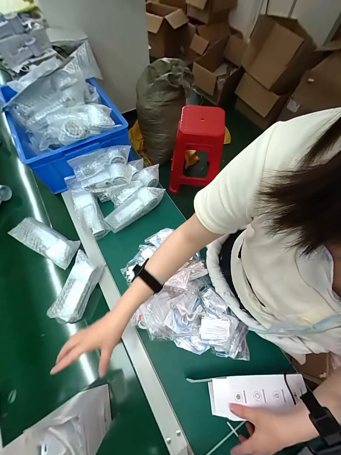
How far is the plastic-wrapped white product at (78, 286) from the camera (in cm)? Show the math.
Edges: (83, 251), (50, 318)
Actual span ≈ 20.5 cm
Apparent span = √((83 - 50)² + (318 - 251)²) = 75 px
Focal length ≈ 190 px
Distance from the camera = focal length × actual span / apparent span = 190 × 20.5 / 75 = 51.9 cm
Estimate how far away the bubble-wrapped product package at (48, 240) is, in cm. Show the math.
Edges: (17, 224), (73, 257)
Actual span ≈ 19.9 cm
Apparent span = √((73 - 17)² + (257 - 224)²) = 65 px
Distance from the camera = focal length × actual span / apparent span = 190 × 19.9 / 65 = 58.2 cm
